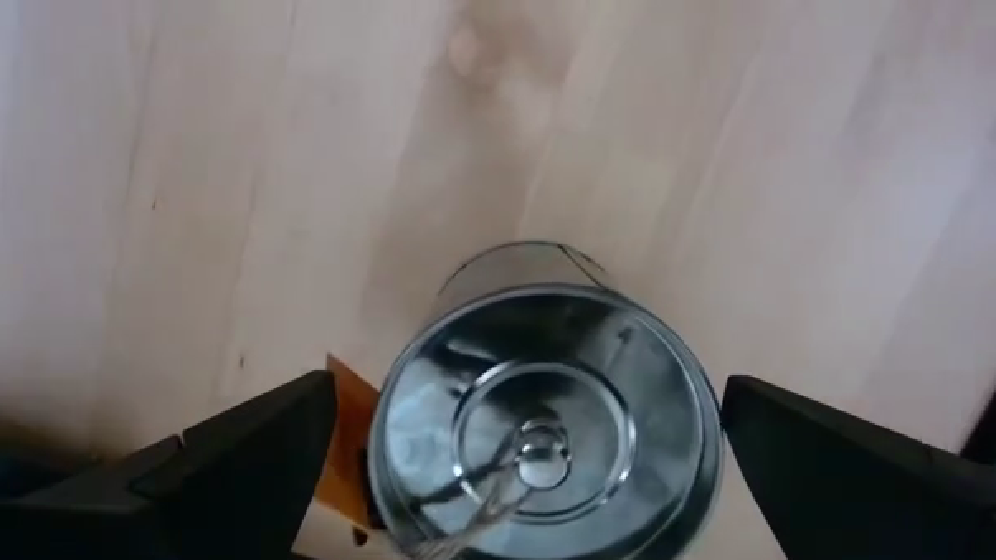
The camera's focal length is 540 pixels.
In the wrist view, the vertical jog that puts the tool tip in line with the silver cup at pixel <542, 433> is 0.9 centimeters down.
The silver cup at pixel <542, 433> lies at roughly 11.3 centimeters from the camera.
